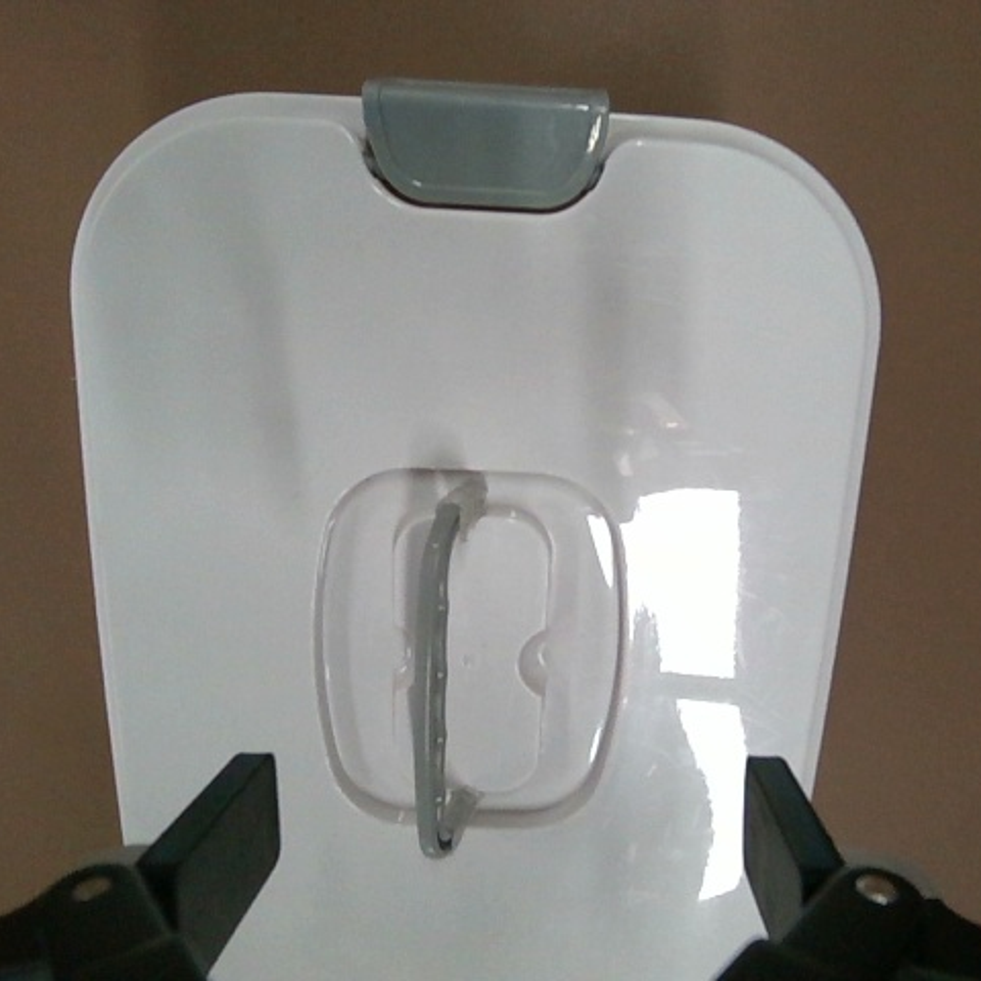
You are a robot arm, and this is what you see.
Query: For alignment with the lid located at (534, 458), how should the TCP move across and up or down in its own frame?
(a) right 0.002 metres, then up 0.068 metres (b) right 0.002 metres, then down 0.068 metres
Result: a
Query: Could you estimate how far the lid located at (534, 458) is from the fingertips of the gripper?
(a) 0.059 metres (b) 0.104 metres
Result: b
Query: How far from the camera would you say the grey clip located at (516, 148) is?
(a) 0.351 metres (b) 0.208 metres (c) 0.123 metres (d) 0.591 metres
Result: b
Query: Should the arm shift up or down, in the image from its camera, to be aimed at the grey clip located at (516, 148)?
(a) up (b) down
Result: a
